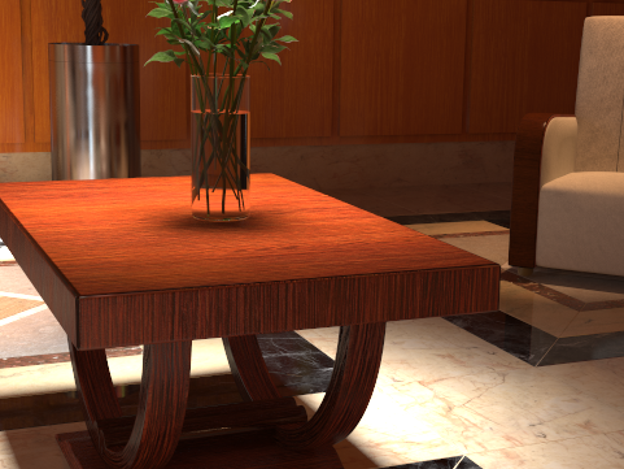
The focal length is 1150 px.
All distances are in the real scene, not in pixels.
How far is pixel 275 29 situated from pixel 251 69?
3765mm

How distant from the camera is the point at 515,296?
3.96 m

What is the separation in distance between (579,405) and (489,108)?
12.7 feet

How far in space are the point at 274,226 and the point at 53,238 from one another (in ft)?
1.39

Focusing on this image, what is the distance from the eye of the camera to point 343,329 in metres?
2.08

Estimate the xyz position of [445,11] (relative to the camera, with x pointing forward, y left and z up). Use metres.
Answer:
(6.32, -0.74, 1.23)

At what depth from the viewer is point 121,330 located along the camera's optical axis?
174 centimetres

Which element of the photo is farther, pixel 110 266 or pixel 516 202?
pixel 516 202

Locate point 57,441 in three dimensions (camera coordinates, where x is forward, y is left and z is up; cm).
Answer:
(258, 56, -46)

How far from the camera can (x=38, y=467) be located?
245 centimetres

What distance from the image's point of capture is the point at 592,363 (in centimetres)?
321

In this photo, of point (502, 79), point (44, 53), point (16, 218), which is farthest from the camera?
point (502, 79)

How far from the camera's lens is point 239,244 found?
6.88 ft

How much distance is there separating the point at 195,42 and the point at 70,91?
2.87 meters

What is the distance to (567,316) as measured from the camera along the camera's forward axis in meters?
3.71

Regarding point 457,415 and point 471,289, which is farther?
point 457,415

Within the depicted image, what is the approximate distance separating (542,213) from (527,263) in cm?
19

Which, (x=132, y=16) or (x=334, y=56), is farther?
(x=334, y=56)

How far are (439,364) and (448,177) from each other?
3.48 meters

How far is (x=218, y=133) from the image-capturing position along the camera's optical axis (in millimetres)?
2271

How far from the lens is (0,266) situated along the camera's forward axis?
169 inches

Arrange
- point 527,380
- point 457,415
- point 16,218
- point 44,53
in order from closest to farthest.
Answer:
point 16,218 < point 457,415 < point 527,380 < point 44,53

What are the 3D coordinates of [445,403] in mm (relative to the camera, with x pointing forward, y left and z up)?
(2862, -335, -422)
